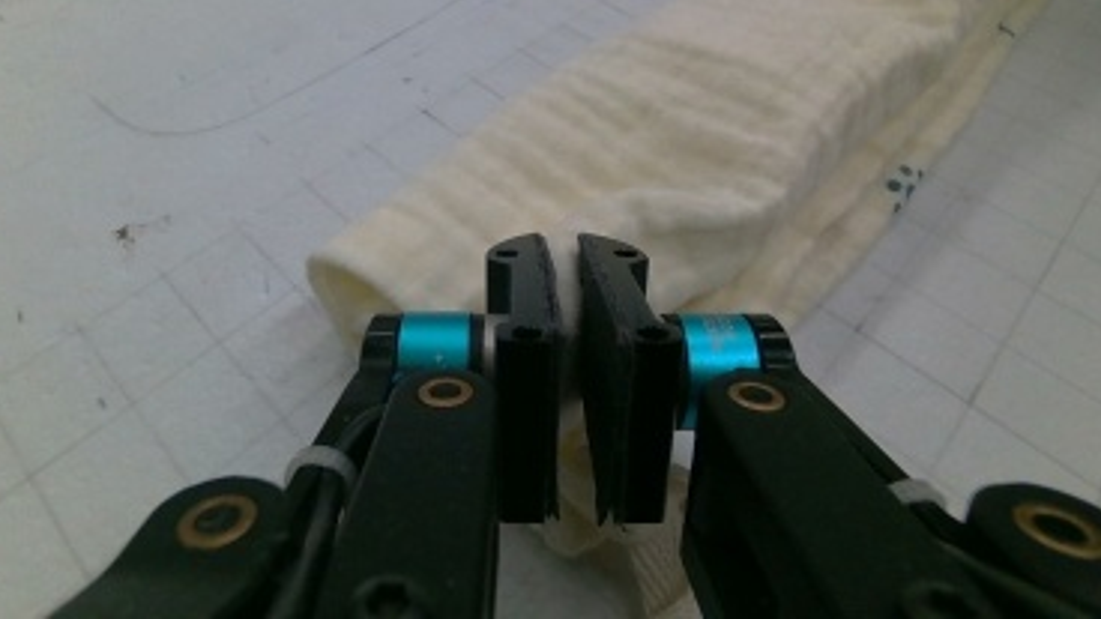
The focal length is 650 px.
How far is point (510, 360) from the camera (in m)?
0.077
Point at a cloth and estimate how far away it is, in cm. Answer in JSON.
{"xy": [731, 142], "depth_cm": 11.6}
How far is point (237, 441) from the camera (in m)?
0.123
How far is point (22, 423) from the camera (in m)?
0.124
